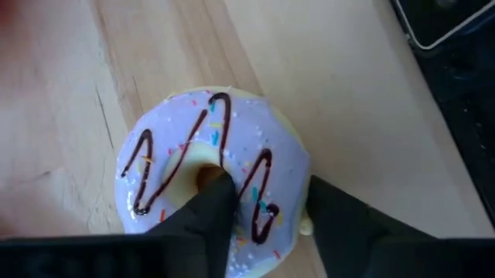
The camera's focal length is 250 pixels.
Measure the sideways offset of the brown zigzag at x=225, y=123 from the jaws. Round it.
2 cm left
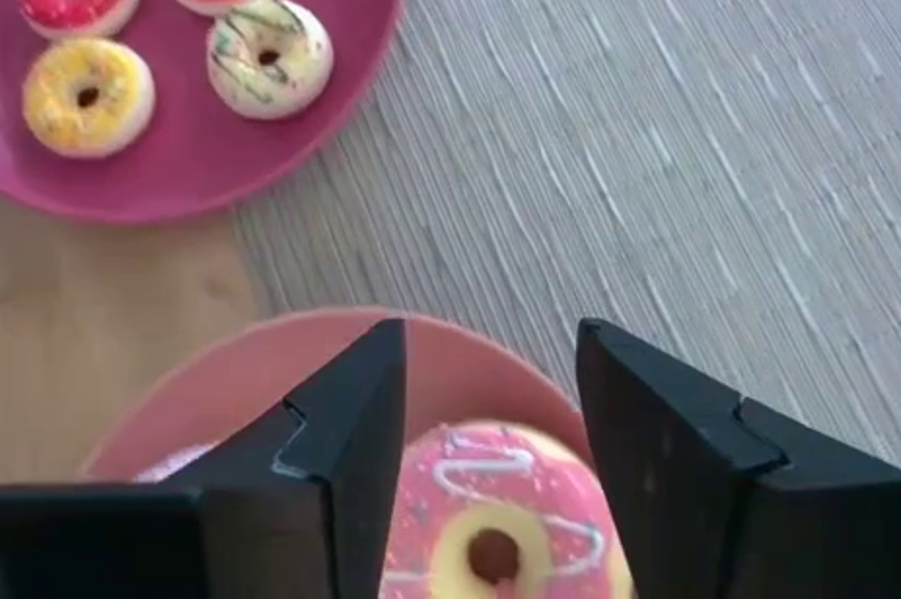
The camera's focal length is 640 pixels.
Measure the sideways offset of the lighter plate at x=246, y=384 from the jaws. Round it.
8 cm left
